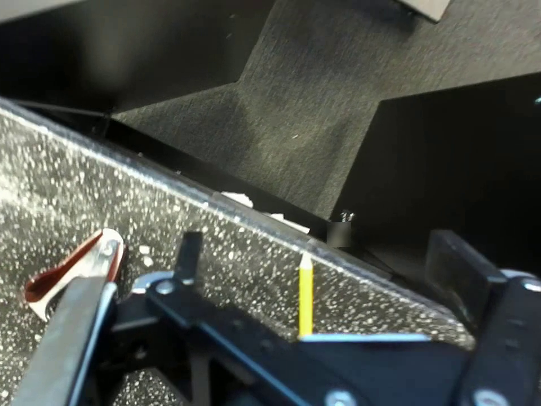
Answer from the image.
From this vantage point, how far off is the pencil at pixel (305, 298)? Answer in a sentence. It's about 26 cm away.
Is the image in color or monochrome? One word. Color
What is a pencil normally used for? It is normally used for writing or drawing.
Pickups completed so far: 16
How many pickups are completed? 16 pickups have been completed so far.
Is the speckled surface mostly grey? Yes, the speckled surface is mostly grey.
